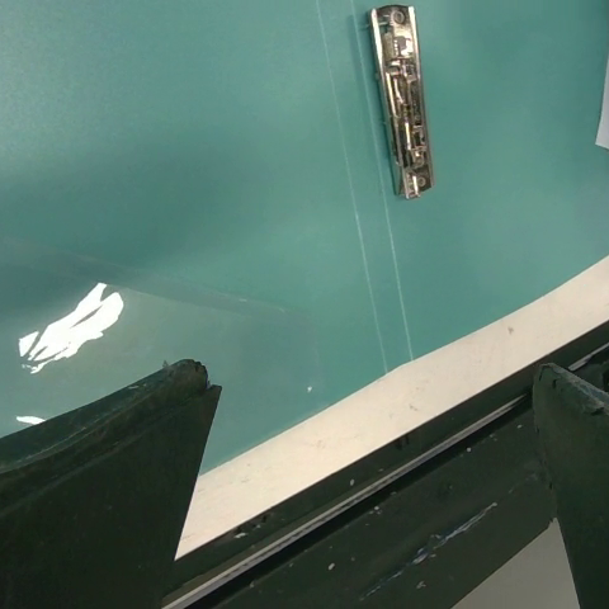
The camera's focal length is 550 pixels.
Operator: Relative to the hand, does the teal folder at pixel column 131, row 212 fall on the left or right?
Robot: The answer is left.
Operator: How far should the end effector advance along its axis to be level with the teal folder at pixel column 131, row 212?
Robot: Looks like 98 mm.
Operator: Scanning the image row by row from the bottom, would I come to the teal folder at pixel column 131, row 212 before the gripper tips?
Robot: No.
